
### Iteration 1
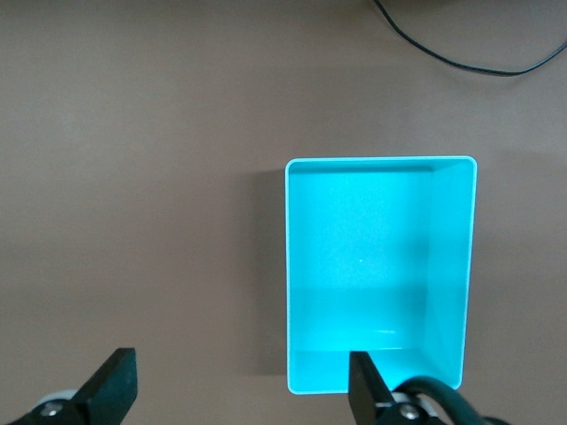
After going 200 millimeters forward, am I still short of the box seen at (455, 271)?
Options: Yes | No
Yes

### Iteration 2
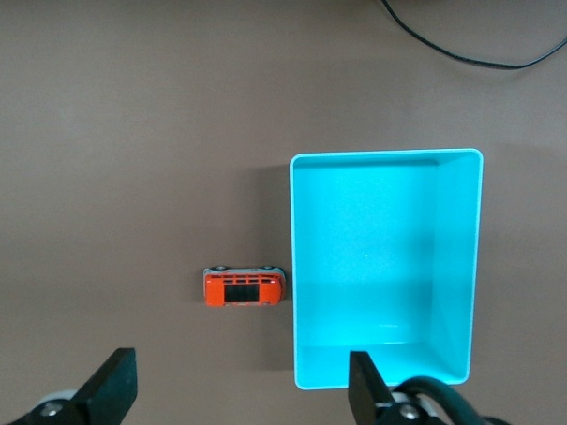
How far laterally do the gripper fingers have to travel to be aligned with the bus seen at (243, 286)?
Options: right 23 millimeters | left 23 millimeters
left 23 millimeters
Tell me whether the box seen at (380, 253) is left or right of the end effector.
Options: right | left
right
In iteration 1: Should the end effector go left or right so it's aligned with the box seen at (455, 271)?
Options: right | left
right
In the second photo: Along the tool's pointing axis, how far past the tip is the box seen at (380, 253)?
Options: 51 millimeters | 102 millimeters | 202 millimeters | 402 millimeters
402 millimeters
